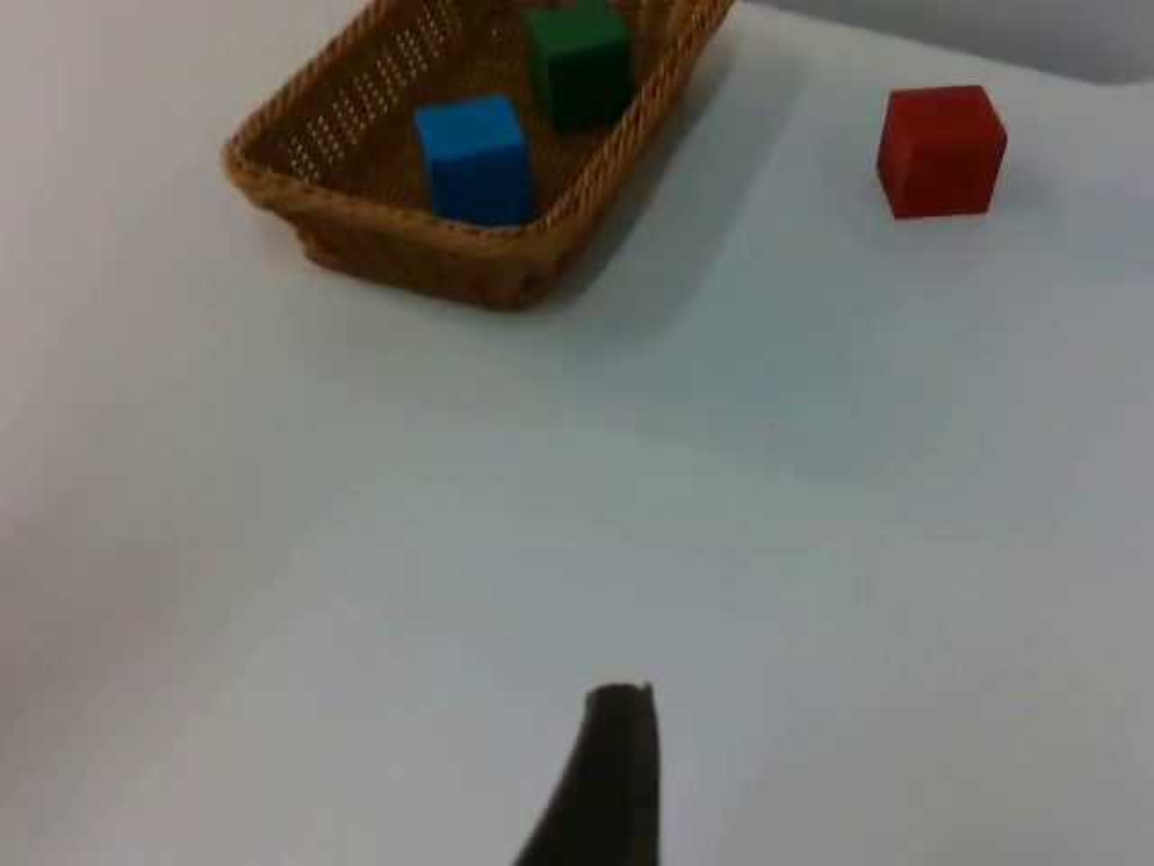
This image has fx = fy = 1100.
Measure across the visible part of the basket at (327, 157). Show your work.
Real size ≈ 20.8 cm
Edges: (222, 155), (639, 155)
Size in pixels = 639 - 222 = 417 px
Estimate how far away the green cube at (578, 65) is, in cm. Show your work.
Real size ≈ 5.9 cm
Edges: (530, 69), (629, 62)
Size in pixels = sqrt((629 - 530)^2 + (69 - 62)^2) = 99 px
Distance from the camera = focal length * real size / size in pixels = 1100 * 5.9 / 99 = 65.6 cm
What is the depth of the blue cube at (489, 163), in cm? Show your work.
Real size ≈ 5.2 cm
Edges: (426, 174), (527, 157)
Size in pixels = sqrt((527 - 426)^2 + (174 - 157)^2) = 102 px
Distance from the camera = focal length * real size / size in pixels = 1100 * 5.2 / 102 = 56.1 cm
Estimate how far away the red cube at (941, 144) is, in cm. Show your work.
Real size ≈ 6.6 cm
Edges: (938, 89), (947, 215)
Size in pixels = sqrt((947 - 938)^2 + (215 - 89)^2) = 126 px
Distance from the camera = focal length * real size / size in pixels = 1100 * 6.6 / 126 = 57.6 cm
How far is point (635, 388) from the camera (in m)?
0.53
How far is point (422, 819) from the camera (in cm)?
39.7
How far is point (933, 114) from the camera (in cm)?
57.8
